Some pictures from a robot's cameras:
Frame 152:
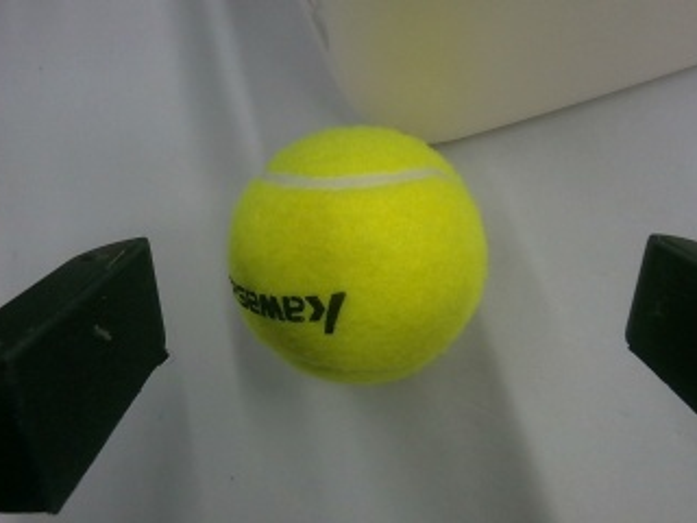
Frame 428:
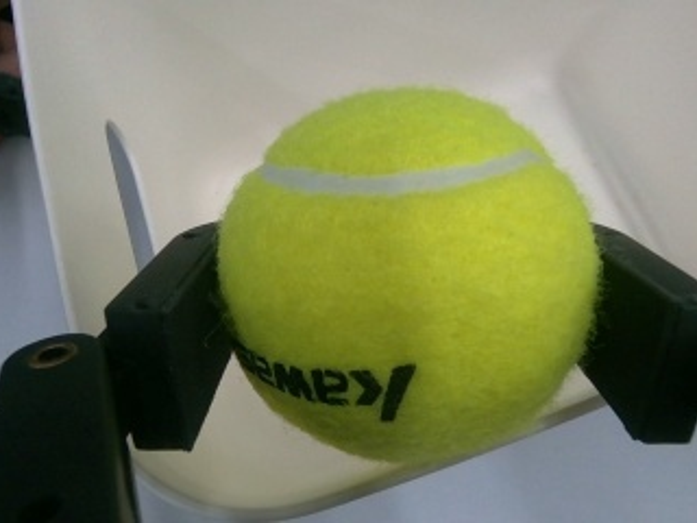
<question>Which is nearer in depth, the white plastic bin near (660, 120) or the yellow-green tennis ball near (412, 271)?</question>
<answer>The yellow-green tennis ball is nearer.</answer>
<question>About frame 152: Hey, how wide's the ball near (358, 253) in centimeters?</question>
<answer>I'd put it at 6.2 cm.</answer>
